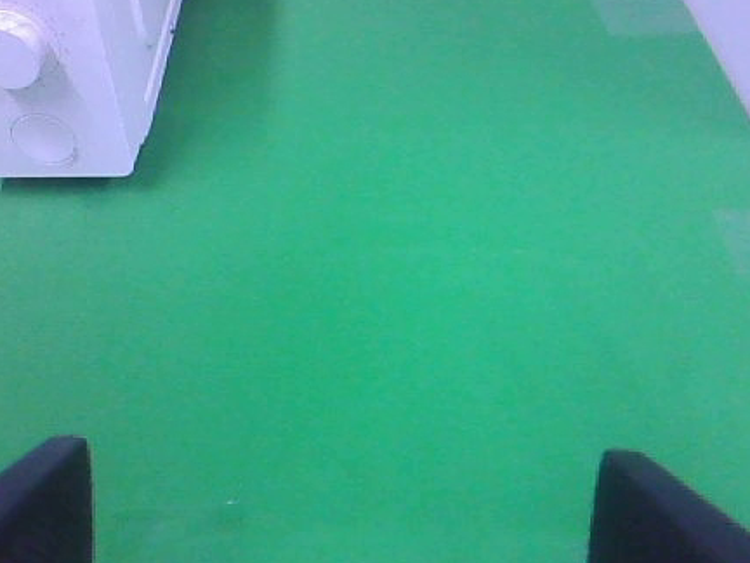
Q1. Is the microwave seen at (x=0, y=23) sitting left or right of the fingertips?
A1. Left.

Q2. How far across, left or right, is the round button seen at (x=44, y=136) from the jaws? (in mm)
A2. Left 163 mm.

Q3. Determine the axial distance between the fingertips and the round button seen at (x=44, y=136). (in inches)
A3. 15.1 in.

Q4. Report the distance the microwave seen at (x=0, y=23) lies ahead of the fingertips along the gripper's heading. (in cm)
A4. 34.5 cm.

